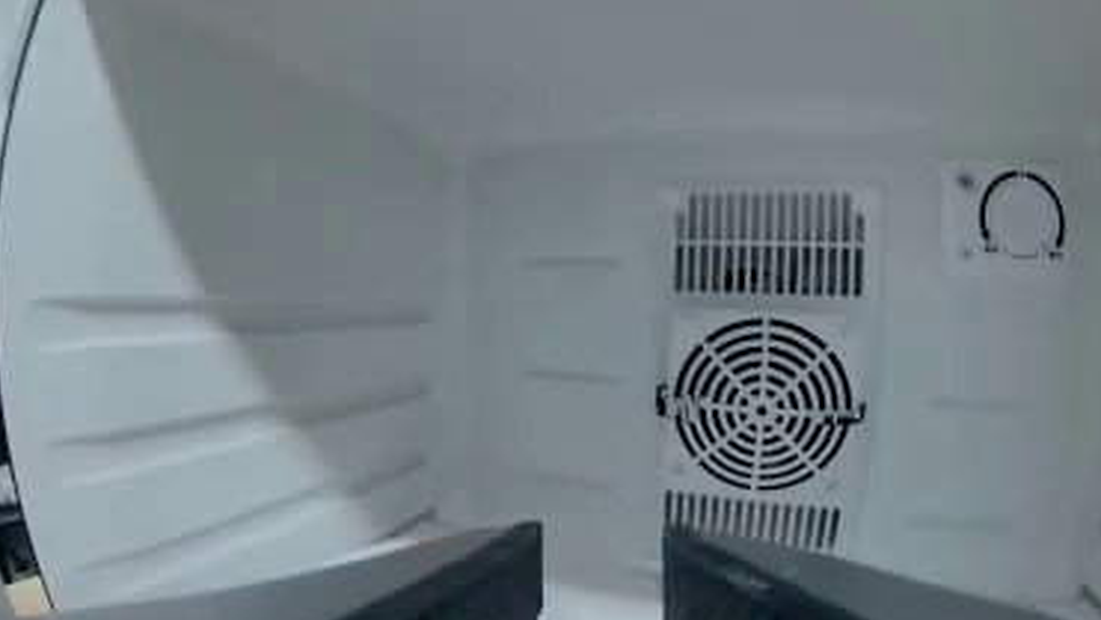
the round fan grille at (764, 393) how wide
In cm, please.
I'd estimate 7.9 centimeters.

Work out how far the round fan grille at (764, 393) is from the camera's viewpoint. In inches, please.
Its depth is about 7.6 inches.

